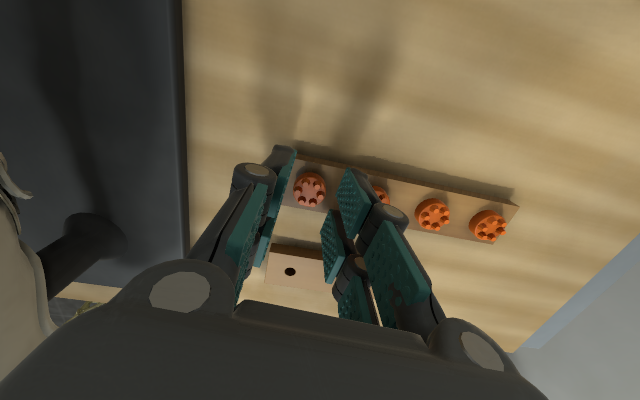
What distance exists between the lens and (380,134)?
15.3 cm

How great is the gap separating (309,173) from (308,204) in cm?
2.1

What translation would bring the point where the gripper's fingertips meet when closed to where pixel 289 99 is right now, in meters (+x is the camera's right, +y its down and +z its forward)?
(-0.013, -0.067, 0.013)

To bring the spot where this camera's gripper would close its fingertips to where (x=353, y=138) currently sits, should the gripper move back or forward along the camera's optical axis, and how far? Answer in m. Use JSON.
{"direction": "forward", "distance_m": 0.025}

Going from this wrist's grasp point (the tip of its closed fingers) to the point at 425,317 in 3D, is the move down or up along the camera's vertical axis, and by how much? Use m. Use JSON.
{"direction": "down", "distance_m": 0.025}

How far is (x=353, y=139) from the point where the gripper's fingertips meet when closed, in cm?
6.0

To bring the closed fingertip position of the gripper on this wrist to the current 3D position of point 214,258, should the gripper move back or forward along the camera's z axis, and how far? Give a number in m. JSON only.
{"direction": "back", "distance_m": 0.079}

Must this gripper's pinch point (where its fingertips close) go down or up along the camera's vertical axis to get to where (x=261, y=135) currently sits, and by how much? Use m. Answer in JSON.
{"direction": "up", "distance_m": 0.048}

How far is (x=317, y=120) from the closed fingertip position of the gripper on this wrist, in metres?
0.060

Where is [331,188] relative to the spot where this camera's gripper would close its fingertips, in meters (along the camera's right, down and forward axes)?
(0.014, -0.013, 0.029)

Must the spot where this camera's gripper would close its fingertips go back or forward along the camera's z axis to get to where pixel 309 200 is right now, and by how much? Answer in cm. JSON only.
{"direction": "forward", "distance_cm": 2.3}

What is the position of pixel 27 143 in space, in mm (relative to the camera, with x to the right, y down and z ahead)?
(-178, -34, 139)

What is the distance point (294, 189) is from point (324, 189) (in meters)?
0.019

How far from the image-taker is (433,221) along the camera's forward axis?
6.41 inches

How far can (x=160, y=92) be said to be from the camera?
12.8cm

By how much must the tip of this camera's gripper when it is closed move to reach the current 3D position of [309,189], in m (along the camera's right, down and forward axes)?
(-0.001, -0.012, 0.020)

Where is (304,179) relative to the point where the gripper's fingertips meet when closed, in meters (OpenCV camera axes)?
(-0.004, -0.018, 0.016)

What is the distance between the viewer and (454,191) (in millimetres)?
164

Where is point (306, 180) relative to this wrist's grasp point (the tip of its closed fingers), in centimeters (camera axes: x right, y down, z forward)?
(-0.2, -1.7, 1.5)

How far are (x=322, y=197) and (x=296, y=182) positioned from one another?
0.063 feet
